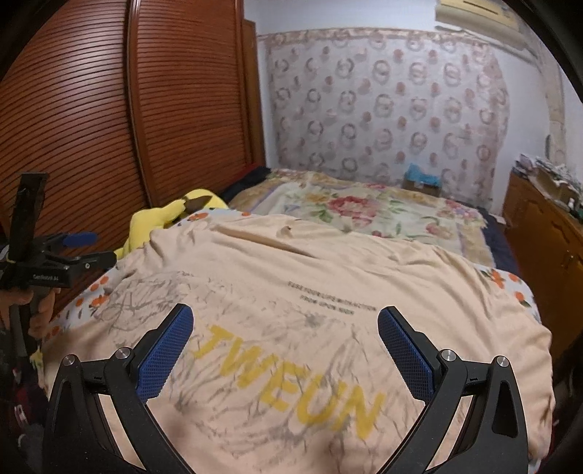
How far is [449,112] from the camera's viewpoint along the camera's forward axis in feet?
4.09

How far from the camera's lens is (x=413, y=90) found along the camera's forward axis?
1.32 meters

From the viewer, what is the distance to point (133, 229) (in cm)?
53.0

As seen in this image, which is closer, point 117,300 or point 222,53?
point 117,300

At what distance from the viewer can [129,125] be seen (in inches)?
25.36

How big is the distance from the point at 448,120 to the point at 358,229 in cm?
148.0

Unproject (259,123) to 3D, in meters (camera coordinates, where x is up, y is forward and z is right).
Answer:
(1.191, 2.020, -0.261)

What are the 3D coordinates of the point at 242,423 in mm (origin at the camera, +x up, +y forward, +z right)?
(-144, 133, -34)

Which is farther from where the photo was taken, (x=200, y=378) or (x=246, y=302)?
(x=246, y=302)

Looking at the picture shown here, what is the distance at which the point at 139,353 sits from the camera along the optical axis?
0.06 meters

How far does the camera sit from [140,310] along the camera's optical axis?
0.785ft

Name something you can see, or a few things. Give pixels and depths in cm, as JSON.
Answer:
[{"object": "bed", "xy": [364, 208], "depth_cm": 107.3}]

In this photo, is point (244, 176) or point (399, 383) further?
point (244, 176)

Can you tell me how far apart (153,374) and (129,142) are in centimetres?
94.7

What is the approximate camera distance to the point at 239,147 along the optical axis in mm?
1231

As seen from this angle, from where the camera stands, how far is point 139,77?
22.15 inches

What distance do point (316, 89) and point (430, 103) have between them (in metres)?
1.04

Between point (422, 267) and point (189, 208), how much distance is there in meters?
0.61
